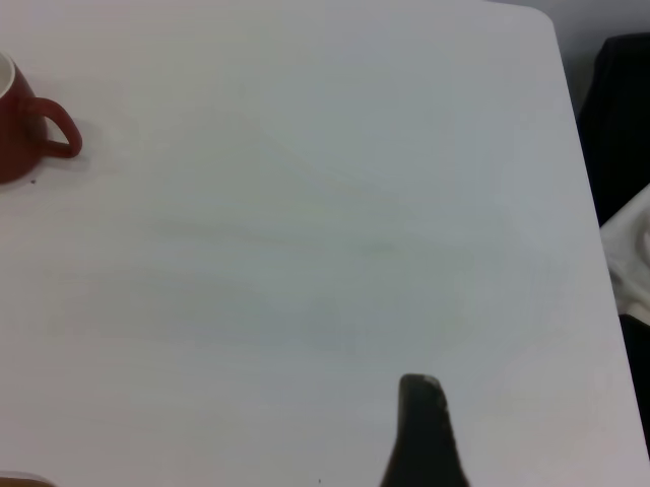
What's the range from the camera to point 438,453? 9.6 cm
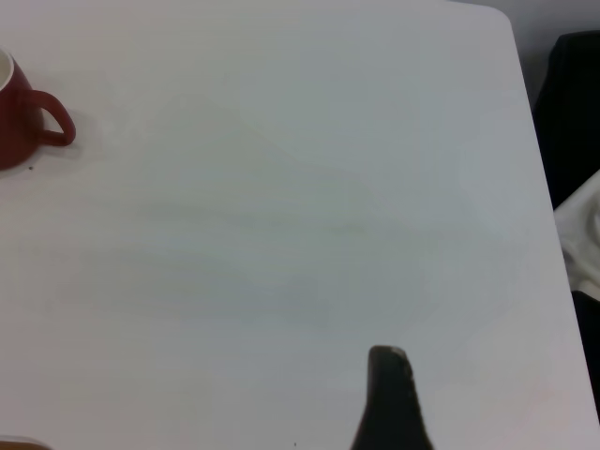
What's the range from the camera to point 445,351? 47.3 cm
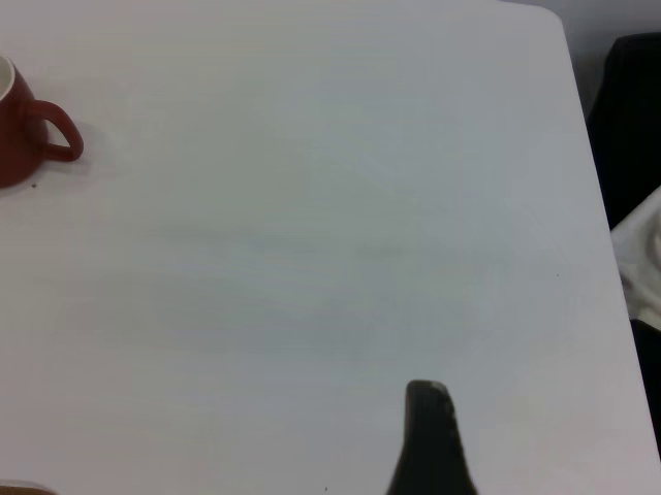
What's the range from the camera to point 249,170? 55.3 cm
